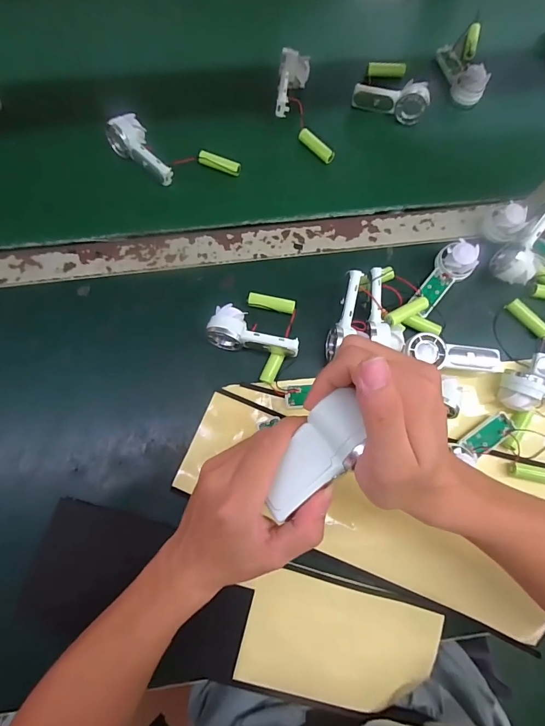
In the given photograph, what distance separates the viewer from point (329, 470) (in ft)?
0.77

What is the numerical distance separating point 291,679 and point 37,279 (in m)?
0.47

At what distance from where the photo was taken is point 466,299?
0.41 m

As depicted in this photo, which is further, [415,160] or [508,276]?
[415,160]

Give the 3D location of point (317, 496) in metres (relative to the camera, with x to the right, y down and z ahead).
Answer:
(0.028, 0.084, 0.234)

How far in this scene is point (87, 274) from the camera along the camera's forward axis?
41.2 centimetres

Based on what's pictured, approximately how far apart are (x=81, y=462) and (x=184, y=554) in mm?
175

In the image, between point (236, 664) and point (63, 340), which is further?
point (63, 340)

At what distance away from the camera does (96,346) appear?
1.313 feet

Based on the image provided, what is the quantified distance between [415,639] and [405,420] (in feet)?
0.92

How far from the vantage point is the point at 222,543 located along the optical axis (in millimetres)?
231

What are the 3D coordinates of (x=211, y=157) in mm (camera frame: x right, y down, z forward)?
(-73, -246, 448)

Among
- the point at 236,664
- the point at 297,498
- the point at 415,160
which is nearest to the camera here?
the point at 297,498

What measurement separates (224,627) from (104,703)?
0.368ft

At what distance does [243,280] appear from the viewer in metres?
0.42

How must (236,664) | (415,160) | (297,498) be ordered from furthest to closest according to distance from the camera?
(415,160) > (236,664) > (297,498)

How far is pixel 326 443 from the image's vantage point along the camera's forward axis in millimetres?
237

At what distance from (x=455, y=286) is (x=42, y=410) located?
1.495ft

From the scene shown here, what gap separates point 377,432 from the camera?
0.646 ft

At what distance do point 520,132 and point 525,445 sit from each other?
432mm

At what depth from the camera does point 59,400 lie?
385 mm

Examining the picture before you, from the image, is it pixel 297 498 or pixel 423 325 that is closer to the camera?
pixel 297 498

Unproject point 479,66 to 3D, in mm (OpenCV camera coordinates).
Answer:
(253, -363, 458)
